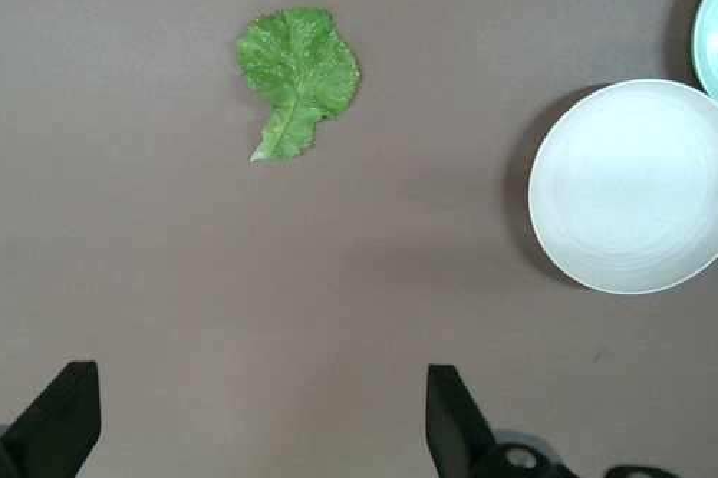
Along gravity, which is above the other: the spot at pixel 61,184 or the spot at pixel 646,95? The spot at pixel 646,95
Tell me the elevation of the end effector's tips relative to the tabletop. 44.9 cm
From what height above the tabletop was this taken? 60.1 cm
